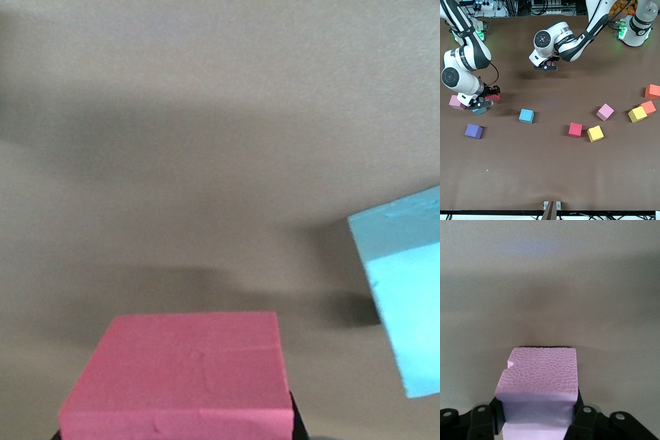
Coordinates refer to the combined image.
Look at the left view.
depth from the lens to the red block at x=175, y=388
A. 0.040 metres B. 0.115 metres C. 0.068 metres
B.
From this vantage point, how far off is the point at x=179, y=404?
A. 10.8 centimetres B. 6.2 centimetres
A.
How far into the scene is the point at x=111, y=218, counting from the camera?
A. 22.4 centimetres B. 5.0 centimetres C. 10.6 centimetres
A.
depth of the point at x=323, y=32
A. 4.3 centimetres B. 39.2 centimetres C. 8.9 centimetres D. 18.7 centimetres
D.
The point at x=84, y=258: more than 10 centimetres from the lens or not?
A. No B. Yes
B.
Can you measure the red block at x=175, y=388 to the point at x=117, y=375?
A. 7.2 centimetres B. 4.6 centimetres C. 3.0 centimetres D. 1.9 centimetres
D.
